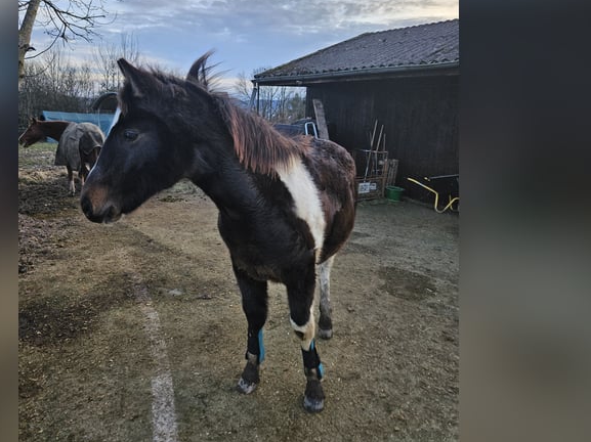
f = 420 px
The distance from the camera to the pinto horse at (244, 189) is 202 centimeters.
